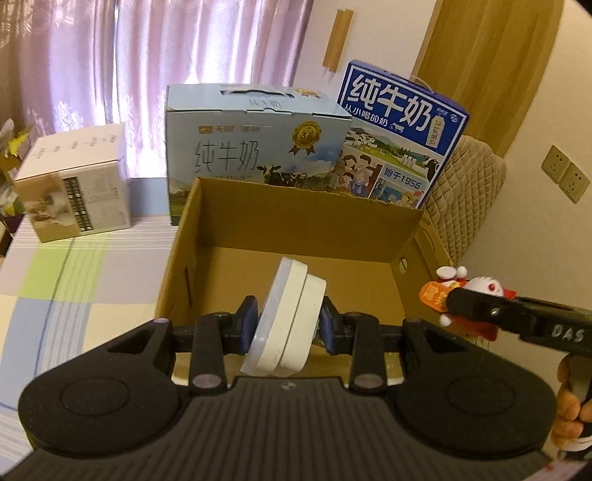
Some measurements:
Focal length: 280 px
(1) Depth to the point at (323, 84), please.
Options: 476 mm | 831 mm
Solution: 831 mm
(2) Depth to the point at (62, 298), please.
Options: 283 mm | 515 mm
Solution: 283 mm
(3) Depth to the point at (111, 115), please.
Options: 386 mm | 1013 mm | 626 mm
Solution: 1013 mm
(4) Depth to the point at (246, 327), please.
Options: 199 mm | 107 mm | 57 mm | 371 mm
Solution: 107 mm
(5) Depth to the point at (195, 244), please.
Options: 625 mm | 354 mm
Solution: 354 mm
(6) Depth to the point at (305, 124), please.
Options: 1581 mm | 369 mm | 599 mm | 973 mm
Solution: 369 mm
